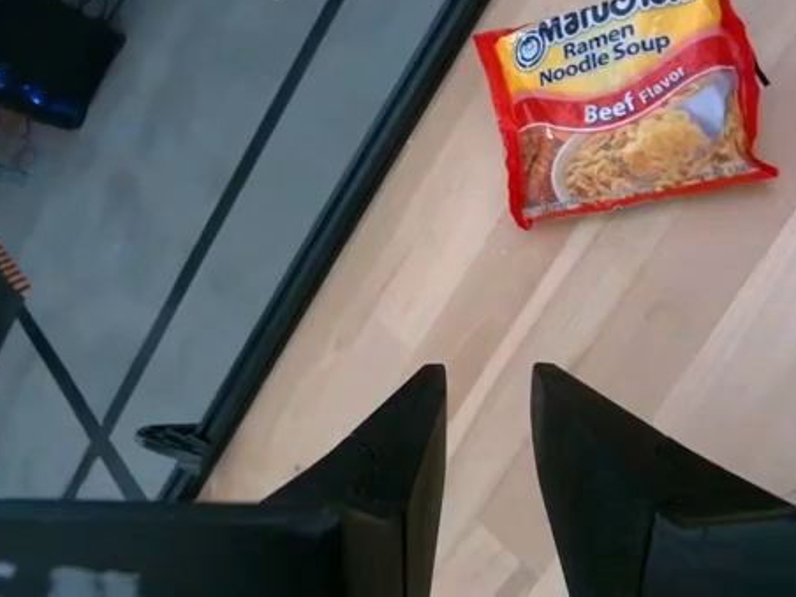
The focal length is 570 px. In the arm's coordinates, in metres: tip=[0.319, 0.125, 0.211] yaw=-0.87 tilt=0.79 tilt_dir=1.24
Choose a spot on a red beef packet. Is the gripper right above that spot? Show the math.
Red beef packet: at (631, 94)
Spot straight below the gripper: (649, 433)
Offset right in the image ≈ 0.017 m, after correcting for the viewing angle (in raw pixels, the point is left of the landing spot)
Offset up in the image ≈ 0.168 m
Image right, in the arm's axes = (cos(yaw), sin(yaw)) = (cos(-0.87), sin(-0.87)) = (0.645, -0.764)
Image up, in the arm's axes = (-sin(yaw), cos(yaw)) = (0.764, 0.645)
Move = offset right * image right + offset up * image up = 0.017 * (0.645, -0.764) + 0.168 * (0.764, 0.645) = (0.139, 0.095) m
Goal = tip + move = (0.319, 0.125) + (0.139, 0.095) = (0.458, 0.220) m
Distance to move = sqrt(0.139^2 + 0.095^2) = 0.168 m
Lined up (within 0.02 m)? 0.168 >= 0.02, so no
